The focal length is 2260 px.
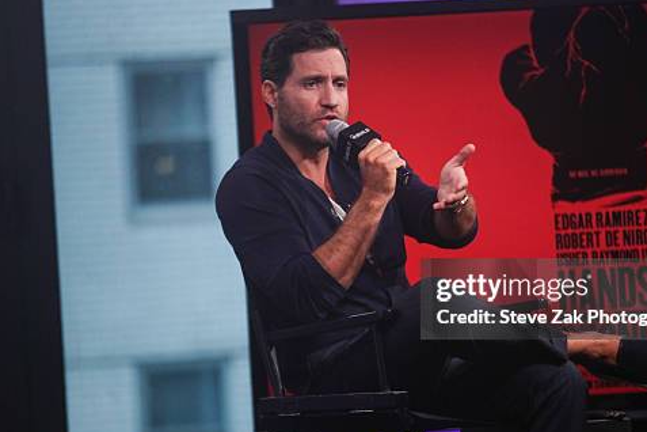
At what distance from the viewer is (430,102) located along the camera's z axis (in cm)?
733

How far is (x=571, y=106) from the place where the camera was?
739 centimetres

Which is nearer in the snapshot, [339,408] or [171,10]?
[339,408]

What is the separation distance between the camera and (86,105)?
803cm

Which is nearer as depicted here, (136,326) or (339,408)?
(339,408)

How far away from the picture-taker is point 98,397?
8035mm

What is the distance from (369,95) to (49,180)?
1.25 m

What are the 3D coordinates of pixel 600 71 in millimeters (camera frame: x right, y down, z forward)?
(908, -474, 7407)

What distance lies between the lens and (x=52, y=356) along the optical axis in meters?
7.82

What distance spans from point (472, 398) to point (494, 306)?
0.39 meters

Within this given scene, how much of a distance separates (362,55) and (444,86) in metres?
0.30

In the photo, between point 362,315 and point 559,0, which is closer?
point 362,315

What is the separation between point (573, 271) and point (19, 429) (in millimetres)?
1975

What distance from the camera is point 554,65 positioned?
7.39 metres

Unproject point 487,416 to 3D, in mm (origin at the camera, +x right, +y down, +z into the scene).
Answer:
(419, 511, 5776)

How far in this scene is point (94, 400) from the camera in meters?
8.03

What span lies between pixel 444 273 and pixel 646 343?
92 centimetres

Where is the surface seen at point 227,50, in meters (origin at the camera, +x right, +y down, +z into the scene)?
(-0.35, -0.59, 8.13)

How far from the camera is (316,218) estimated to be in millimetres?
6719

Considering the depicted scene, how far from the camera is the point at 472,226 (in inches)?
286

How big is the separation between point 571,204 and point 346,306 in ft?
3.74
